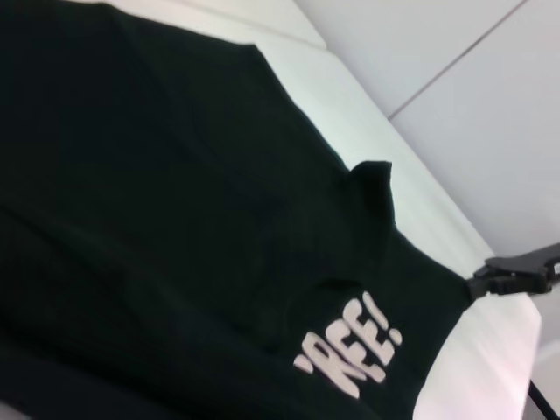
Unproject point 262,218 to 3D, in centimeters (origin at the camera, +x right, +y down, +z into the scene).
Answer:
(-0.9, 0.5, 42.2)

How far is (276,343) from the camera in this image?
35.0 cm

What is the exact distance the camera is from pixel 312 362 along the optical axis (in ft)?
1.19

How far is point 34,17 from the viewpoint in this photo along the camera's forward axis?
1.231 feet

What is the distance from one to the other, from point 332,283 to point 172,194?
156 millimetres

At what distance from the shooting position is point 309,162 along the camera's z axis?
0.54m

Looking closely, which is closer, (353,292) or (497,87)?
(353,292)

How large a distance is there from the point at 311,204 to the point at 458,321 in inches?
8.12

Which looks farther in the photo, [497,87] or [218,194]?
[497,87]

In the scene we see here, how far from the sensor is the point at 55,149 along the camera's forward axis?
0.32 m

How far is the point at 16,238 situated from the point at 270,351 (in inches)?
6.46

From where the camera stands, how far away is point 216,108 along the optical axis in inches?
18.80

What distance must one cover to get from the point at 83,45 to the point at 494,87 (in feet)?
2.21

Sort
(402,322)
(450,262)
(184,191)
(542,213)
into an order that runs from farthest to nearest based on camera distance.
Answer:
1. (542,213)
2. (450,262)
3. (402,322)
4. (184,191)

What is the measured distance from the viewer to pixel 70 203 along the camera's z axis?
0.30 meters

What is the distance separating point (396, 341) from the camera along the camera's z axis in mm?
458

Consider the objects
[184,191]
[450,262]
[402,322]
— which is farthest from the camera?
[450,262]

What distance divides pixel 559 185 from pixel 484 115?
6.22 inches

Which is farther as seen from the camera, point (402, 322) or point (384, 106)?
point (384, 106)

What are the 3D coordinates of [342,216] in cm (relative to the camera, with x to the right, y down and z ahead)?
(6.7, 0.4, 52.4)

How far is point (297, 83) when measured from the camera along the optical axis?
0.71m

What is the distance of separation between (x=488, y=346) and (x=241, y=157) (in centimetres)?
35.9

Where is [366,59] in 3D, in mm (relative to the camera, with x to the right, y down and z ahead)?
(163, -272, 949)
